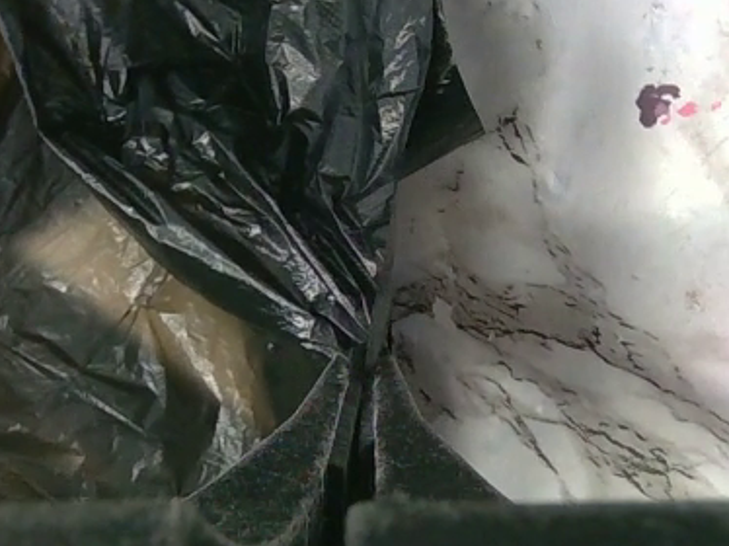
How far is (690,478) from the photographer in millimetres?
166

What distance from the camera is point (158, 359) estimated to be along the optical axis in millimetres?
196

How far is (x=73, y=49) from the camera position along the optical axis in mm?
184

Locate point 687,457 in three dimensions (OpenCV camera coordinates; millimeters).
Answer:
(71, 41, 165)

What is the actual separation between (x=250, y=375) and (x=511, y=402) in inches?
2.59

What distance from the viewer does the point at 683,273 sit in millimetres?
157

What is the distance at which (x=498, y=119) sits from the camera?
0.580ft

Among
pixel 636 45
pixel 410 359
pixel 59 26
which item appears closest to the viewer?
pixel 636 45

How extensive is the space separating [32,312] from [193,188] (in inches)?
2.33

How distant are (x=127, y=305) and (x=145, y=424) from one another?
0.101ft

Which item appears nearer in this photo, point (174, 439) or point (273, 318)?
point (273, 318)

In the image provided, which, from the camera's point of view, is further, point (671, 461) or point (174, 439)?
point (174, 439)

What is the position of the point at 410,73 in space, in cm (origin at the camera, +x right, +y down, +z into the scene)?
(0.9, -4.0, 15.4)

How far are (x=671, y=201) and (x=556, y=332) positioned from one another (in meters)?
0.042

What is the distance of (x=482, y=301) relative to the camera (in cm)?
19.2

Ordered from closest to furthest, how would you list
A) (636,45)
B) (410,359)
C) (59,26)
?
(636,45), (59,26), (410,359)

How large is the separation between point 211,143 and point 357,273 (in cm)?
4.9

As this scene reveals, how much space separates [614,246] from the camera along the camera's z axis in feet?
0.542

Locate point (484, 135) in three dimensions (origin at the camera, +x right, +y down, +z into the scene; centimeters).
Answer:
(2.8, -3.3, 18.0)

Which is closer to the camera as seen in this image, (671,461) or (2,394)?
(671,461)

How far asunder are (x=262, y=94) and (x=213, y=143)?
0.053 feet

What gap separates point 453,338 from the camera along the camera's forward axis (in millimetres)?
200

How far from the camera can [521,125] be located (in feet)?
0.569
